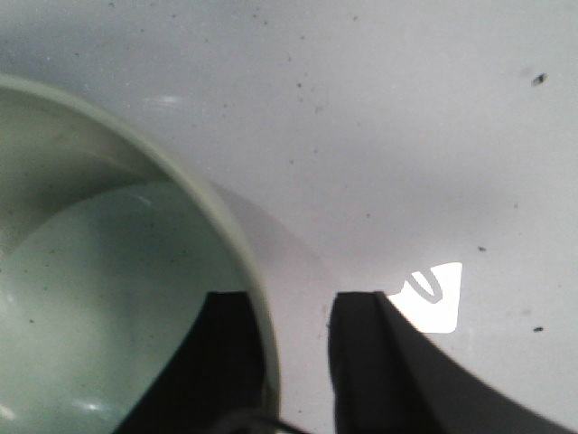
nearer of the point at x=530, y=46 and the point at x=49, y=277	the point at x=530, y=46
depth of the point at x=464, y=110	143 millimetres
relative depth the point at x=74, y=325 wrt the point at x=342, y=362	77 millimetres
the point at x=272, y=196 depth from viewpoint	153 millimetres
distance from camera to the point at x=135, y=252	159 millimetres
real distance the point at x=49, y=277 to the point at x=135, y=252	34 millimetres
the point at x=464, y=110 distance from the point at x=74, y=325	156 millimetres
